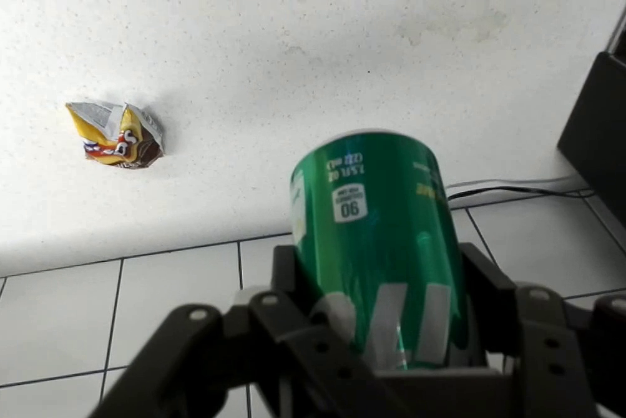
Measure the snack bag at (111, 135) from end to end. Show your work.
Real size: about 9.7 cm
Opposite edges: (79, 134), (162, 137)
Size in the image = sqrt((162 - 79)^2 + (137 - 134)^2) = 83 px
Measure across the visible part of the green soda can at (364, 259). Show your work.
Real size: about 4.9 cm
Opposite edges: (303, 274), (456, 239)
Size in the image = sqrt((456 - 303)^2 + (274 - 239)^2) = 157 px
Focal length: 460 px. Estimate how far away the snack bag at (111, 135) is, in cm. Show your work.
Distance from the camera = focal length * real size / size in the image = 460 * 9.7 / 83 = 53.8 cm
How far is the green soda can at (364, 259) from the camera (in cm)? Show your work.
Distance from the camera = focal length * real size / size in the image = 460 * 4.9 / 157 = 14.4 cm
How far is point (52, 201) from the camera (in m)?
0.678
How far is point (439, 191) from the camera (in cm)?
15.1
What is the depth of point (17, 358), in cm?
67.3
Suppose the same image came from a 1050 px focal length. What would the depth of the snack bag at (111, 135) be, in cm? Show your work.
Distance from the camera = focal length * real size / size in the image = 1050 * 9.7 / 83 = 122.7 cm
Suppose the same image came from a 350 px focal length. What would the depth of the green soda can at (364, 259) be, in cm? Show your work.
Distance from the camera = focal length * real size / size in the image = 350 * 4.9 / 157 = 10.9 cm
